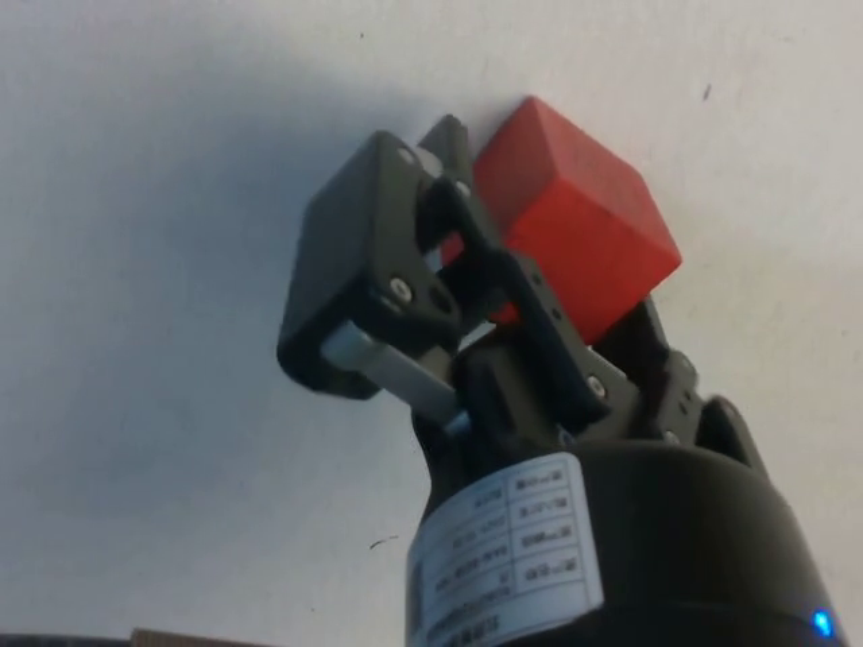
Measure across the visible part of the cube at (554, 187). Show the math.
Actual size: about 6.9 cm
Edge pixels: (503, 124), (645, 297)
Apparent size = sqrt((645 - 503)^2 + (297 - 124)^2) = 224 px
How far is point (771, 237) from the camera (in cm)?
29.3
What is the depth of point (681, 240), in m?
0.291
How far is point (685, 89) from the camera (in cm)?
25.5
